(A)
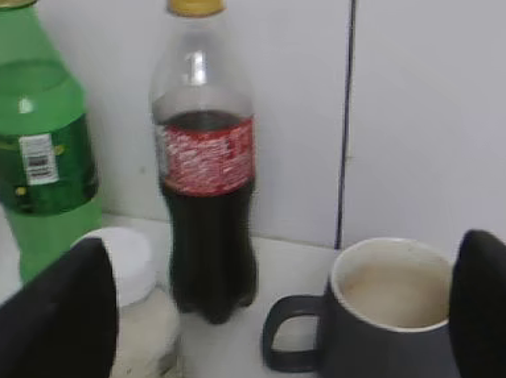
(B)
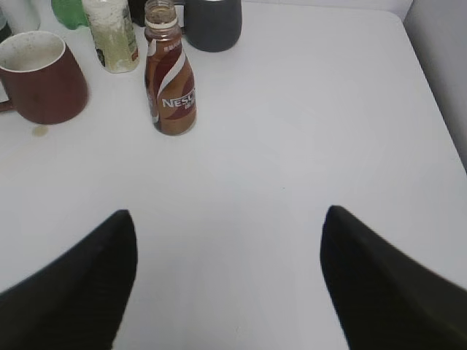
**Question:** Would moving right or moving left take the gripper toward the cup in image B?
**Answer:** left

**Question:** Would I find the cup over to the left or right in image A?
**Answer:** right

